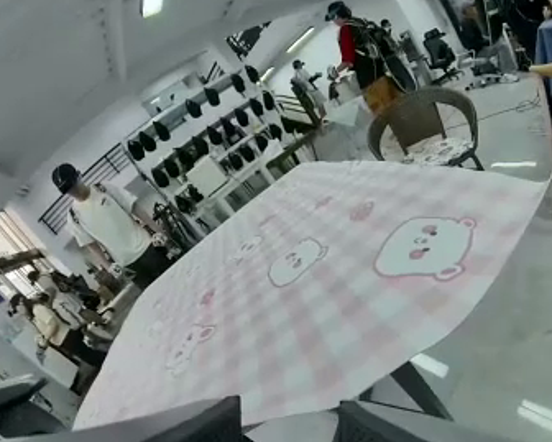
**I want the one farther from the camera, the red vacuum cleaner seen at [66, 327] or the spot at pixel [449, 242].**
no red vacuum cleaner in view

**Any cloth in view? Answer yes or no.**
yes

